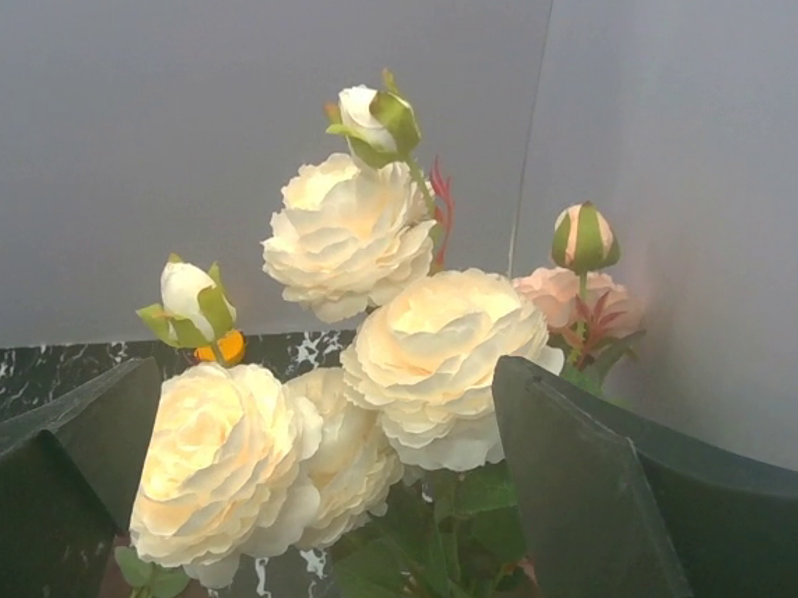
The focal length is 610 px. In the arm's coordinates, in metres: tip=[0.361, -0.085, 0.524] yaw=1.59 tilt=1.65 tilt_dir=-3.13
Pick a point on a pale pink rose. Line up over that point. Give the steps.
Pale pink rose: pixel (548, 285)
Where the gripper would land: (332, 526)
Gap right in the picture ≈ 0.102 m
Gap up in the picture ≈ 0.104 m
Picture right, in the arm's axes = (cos(yaw), sin(yaw)) = (cos(1.59), sin(1.59)) = (-0.019, 1.000)
Picture up, in the arm's axes = (-sin(yaw), cos(yaw)) = (-1.000, -0.019)
Move = gap right × picture right + gap up × picture up = 0.102 × (-0.019, 1.000) + 0.104 × (-1.000, -0.019) = (-0.106, 0.100) m
Goal = tip + move = (0.361, -0.085) + (-0.106, 0.100) = (0.255, 0.015) m
Distance to move = √((-0.106)² + 0.100²) = 0.146 m
Lined up to begin with (within 0.02 m)? 0.146 ≥ 0.02, so no
